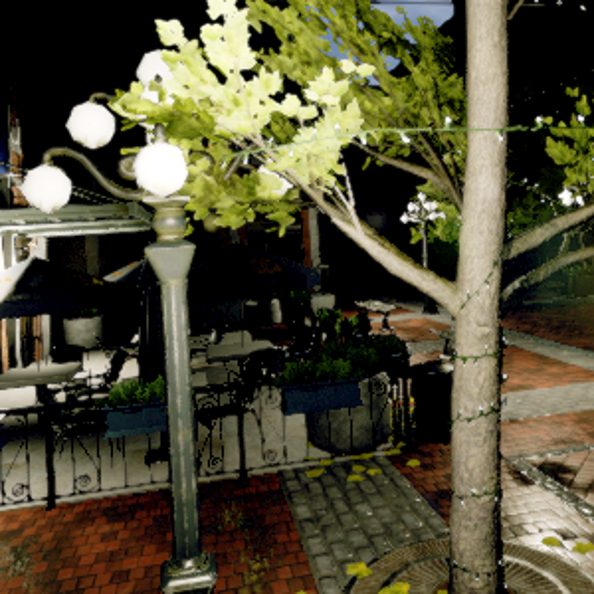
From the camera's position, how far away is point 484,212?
3885mm

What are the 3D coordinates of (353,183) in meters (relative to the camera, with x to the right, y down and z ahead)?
(2.50, -5.02, 26.87)

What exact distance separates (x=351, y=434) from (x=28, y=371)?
555 centimetres

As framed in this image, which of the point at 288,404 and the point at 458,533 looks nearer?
the point at 458,533

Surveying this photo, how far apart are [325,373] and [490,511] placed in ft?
10.6

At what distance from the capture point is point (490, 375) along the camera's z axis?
13.4 ft

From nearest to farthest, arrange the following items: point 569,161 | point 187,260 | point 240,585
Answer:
point 187,260 < point 569,161 < point 240,585

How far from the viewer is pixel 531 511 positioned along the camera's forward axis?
5995mm

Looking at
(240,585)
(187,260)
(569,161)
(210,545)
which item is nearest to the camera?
(187,260)

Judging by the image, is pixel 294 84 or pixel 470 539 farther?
pixel 294 84

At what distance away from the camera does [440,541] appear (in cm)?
554

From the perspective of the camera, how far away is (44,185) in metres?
3.35

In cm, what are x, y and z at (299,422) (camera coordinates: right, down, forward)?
(7, 170, 929)

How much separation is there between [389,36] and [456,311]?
2165 millimetres

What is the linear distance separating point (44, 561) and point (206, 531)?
4.53ft

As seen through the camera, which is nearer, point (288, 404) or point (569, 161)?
point (569, 161)

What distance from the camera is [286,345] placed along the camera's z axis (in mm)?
12743

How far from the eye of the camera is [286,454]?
7525 millimetres

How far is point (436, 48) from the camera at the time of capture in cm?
511

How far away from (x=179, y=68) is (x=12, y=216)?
584 centimetres

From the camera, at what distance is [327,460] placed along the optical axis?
24.9 ft

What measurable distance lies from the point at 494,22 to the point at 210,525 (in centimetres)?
506

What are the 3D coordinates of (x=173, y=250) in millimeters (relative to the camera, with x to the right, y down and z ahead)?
(-659, -272, 3465)
